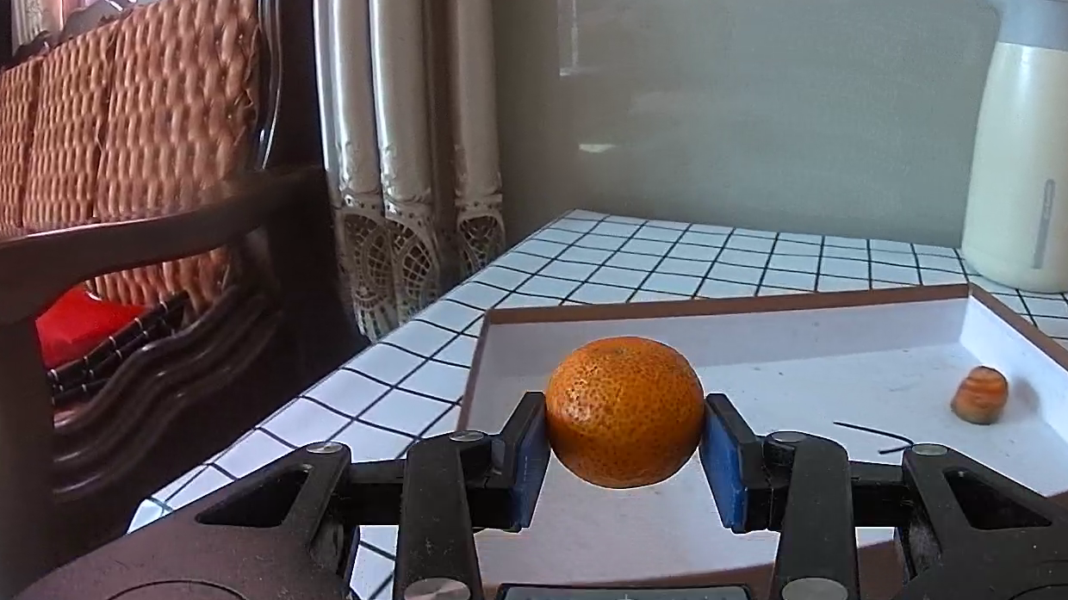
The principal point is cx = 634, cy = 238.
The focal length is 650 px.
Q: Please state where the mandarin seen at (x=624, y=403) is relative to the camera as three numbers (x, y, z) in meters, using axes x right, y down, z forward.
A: (0.000, 0.031, 0.133)
